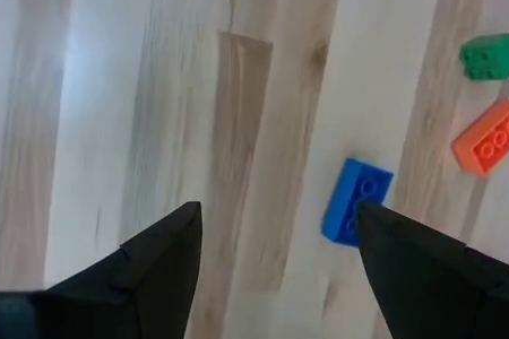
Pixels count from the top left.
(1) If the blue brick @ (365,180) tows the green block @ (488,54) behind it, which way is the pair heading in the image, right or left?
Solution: left
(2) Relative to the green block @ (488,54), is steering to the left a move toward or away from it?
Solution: away from
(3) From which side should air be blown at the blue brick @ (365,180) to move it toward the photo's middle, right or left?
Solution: right
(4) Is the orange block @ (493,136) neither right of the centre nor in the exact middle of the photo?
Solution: no
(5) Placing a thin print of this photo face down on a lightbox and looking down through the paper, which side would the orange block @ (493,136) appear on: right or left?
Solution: left
